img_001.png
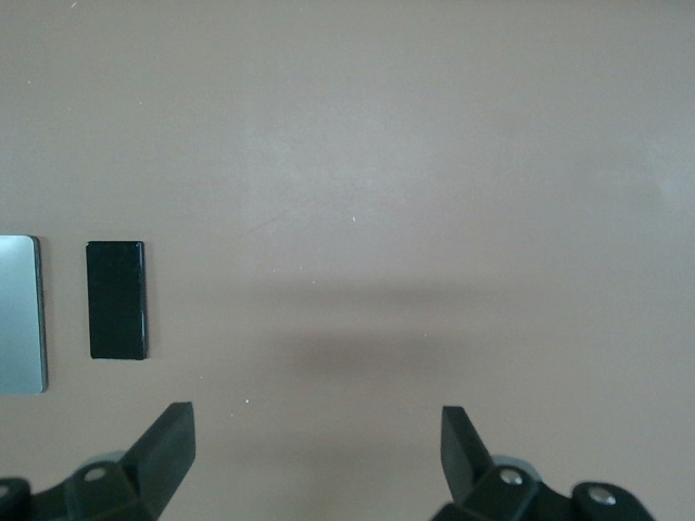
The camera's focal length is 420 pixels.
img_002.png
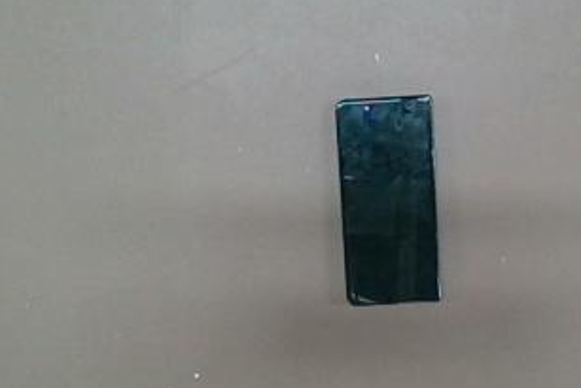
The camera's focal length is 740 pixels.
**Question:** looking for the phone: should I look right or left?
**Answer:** Right.

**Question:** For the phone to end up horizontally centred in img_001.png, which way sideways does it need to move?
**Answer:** Right.

